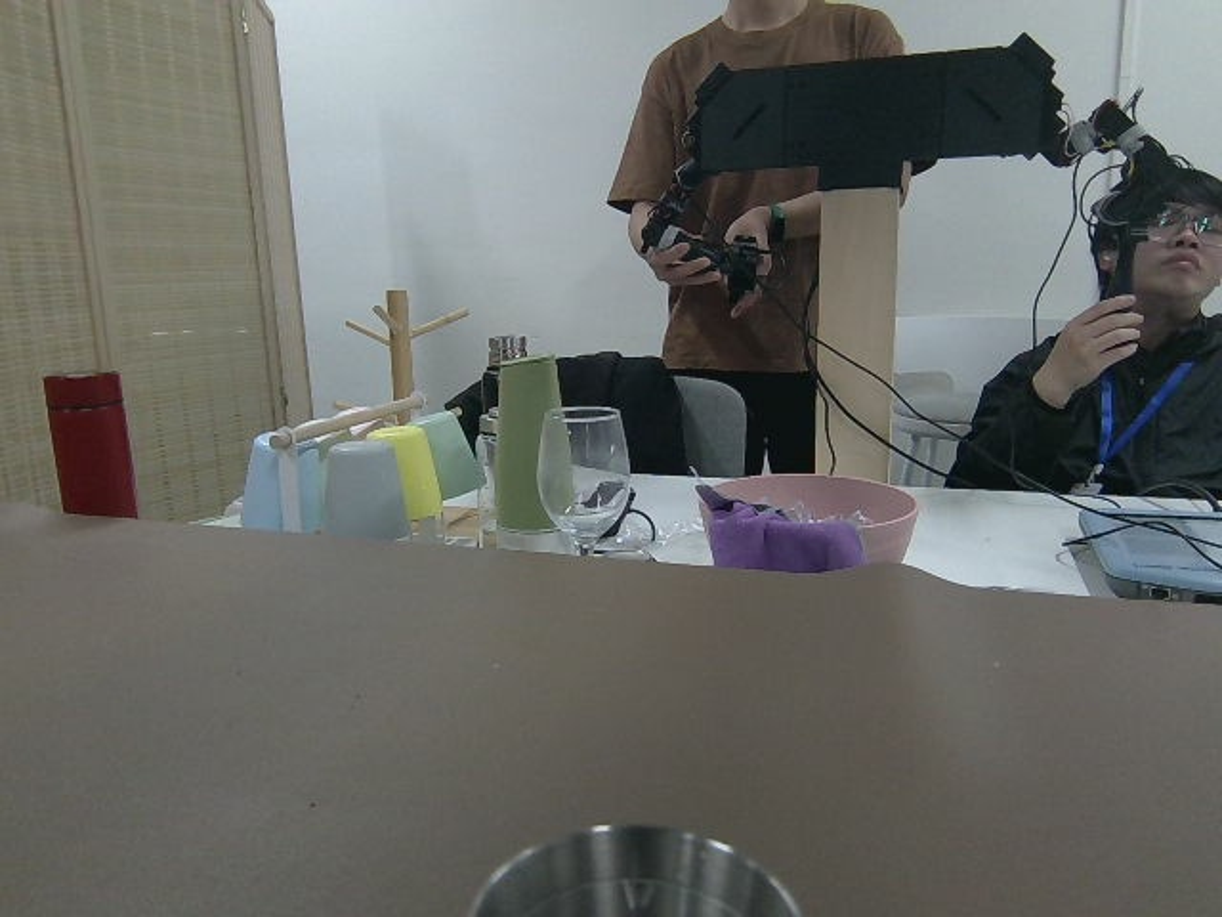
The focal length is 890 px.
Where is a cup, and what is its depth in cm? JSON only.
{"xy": [363, 497], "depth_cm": 77.4}
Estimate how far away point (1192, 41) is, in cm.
207.9
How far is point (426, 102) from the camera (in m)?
2.625
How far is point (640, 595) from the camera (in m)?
0.567
